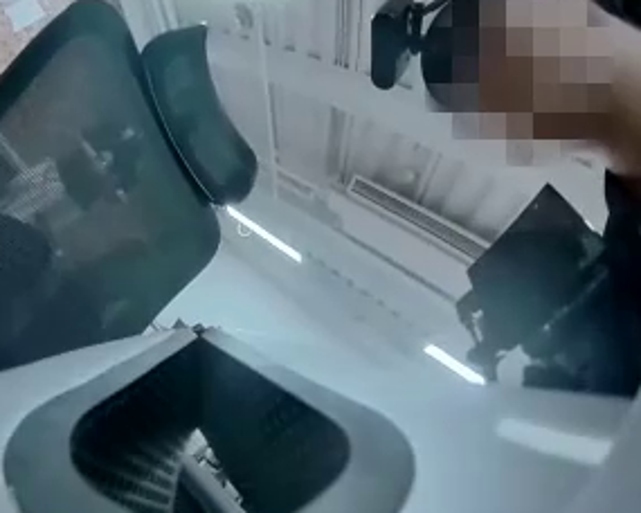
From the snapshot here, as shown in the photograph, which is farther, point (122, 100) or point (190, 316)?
point (190, 316)

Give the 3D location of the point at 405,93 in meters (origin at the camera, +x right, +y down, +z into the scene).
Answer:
(0.594, -0.984, 2.091)

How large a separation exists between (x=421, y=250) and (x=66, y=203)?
2.523m

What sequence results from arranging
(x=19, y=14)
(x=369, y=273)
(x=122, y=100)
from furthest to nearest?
(x=369, y=273), (x=19, y=14), (x=122, y=100)

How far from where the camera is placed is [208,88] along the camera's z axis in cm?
47.2

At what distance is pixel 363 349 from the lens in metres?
3.930

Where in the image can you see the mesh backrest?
(21, 228)

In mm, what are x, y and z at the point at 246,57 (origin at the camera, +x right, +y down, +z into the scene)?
(-472, -1464, 2212)

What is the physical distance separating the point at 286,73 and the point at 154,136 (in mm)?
2122

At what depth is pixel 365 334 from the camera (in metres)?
4.002

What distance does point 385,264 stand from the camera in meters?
3.016

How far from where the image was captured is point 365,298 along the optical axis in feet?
13.388

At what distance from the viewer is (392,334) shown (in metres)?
3.926

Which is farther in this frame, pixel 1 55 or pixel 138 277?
pixel 1 55

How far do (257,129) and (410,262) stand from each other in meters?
1.686

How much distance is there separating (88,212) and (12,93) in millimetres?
183

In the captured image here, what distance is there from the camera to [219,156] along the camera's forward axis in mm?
537

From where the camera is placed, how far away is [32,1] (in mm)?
1278
